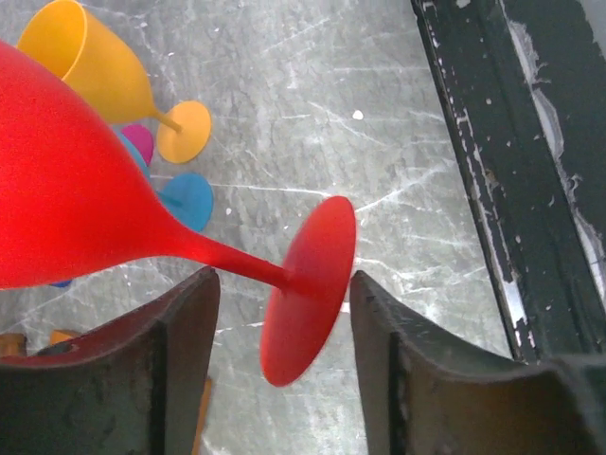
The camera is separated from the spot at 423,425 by 6.3cm.
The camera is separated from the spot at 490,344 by 30.5cm.
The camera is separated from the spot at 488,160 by 33.1cm.
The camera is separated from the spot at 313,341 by 12.8cm.
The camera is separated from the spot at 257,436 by 36.0cm.
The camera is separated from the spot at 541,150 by 31.5cm.
